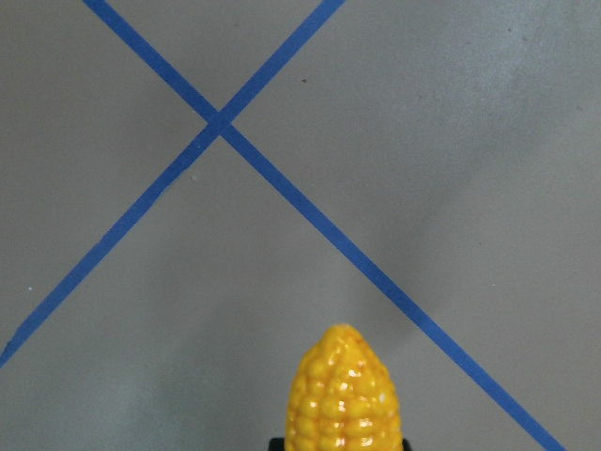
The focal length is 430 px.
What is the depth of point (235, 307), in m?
0.295
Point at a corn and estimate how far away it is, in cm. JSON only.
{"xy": [343, 403], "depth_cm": 14.6}
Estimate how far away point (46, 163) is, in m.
0.285
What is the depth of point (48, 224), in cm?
29.1
